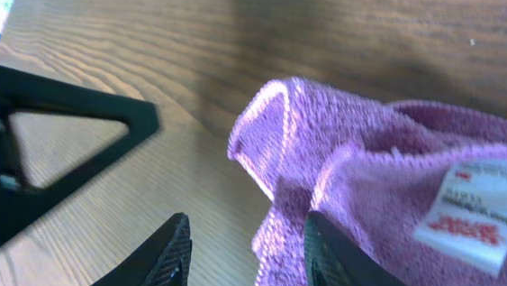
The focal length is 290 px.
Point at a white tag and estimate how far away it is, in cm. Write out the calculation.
Position in the image: (468, 227)
Edge pixels: (454, 256), (499, 160)
Apparent span = √((499 − 454)² + (256 − 160)²) = 106 px
Real span ≈ 3.9 cm
Distance = focal length × real span / apparent span = 290 × 3.9 / 106 = 10.7 cm
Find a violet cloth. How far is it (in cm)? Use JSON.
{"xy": [348, 156], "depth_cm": 10.2}
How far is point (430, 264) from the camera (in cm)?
11.1
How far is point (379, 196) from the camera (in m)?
0.112
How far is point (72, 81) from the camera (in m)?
0.346
